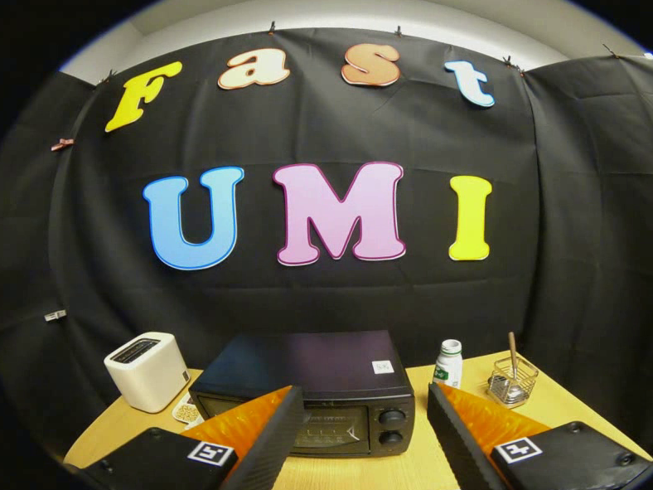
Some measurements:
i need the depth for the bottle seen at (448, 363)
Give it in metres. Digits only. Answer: 0.401
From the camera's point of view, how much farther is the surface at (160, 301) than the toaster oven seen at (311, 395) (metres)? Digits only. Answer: 0.428
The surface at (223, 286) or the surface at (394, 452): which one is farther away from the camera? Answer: surface at (223, 286)
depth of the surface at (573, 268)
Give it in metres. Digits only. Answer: 0.677
